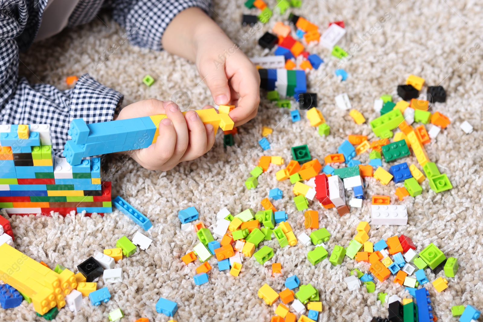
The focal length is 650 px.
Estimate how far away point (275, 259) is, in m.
0.52
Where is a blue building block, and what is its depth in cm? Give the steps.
Location: (132, 213)
Opposite edges: (114, 198), (150, 227)
Size in the image = sqrt((150 - 114)^2 + (227 - 198)^2) = 46 px
Physical size ≈ 3.8 cm
Distance from the camera = focal length * physical size / size in the image = 650 * 3.8 / 46 = 53.7 cm
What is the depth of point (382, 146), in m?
0.57
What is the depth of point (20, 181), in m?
0.51
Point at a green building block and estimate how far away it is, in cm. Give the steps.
Location: (387, 123)
Opposite edges: (374, 133), (401, 113)
Size in the image = sqrt((401 - 374)^2 + (133 - 113)^2) = 34 px
Physical size ≈ 3.1 cm
Distance from the camera = focal length * physical size / size in the image = 650 * 3.1 / 34 = 59.3 cm
